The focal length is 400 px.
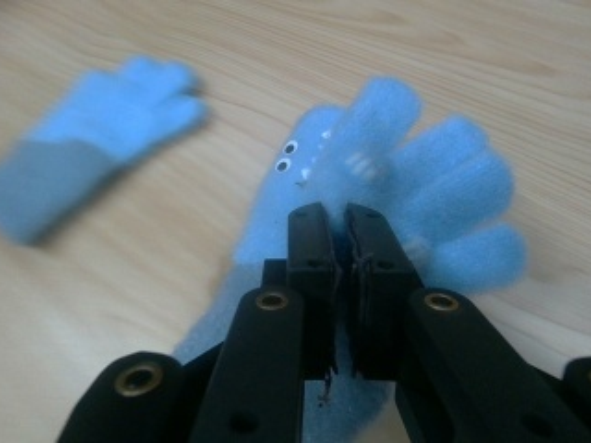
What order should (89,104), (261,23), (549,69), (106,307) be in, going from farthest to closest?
(261,23), (89,104), (549,69), (106,307)

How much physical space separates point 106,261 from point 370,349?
155 millimetres

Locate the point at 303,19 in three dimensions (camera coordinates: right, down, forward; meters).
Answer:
(0.005, -0.124, 0.245)

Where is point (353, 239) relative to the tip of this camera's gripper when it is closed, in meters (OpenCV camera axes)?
(0.005, -0.002, -0.021)

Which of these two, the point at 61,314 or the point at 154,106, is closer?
the point at 61,314

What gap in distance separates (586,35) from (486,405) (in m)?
0.239

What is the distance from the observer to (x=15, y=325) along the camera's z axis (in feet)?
0.605

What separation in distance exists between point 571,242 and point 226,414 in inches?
6.75

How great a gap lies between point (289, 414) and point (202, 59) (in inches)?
9.25

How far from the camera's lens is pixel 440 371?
0.059 metres

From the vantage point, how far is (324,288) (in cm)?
7.7

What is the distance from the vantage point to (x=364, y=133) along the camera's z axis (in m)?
0.118

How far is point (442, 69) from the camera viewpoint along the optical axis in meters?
0.215

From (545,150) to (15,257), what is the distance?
26.3 cm

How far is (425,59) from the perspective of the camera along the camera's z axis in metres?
0.219

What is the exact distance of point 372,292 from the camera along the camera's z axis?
77 millimetres

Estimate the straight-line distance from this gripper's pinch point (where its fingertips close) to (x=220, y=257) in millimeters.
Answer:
85

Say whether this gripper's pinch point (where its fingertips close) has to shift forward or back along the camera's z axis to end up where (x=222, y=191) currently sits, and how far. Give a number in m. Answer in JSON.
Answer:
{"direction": "forward", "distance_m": 0.088}

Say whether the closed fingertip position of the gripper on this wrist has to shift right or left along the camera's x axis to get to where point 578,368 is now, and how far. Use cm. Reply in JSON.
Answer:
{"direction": "right", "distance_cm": 3.4}

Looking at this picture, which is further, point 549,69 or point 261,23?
point 261,23

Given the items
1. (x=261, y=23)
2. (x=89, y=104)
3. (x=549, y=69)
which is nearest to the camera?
(x=549, y=69)

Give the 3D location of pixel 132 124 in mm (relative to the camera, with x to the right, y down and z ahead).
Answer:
(-88, -52, 215)

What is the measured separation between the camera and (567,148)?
0.185m

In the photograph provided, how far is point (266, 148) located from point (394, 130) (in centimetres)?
10.0

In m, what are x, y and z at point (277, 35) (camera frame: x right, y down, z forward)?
(-0.011, -0.112, 0.242)

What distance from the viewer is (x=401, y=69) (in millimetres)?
218

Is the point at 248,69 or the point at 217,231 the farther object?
the point at 248,69
